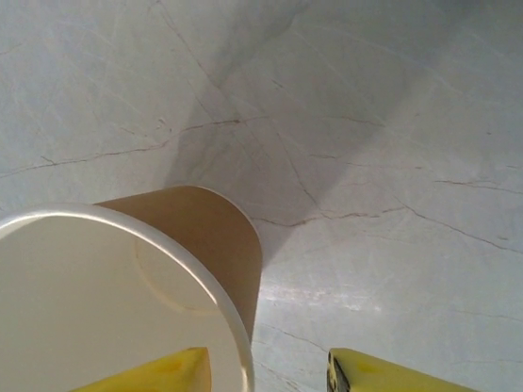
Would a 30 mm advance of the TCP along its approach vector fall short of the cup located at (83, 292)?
yes

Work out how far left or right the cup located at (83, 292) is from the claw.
Estimate: 7.1 cm left.

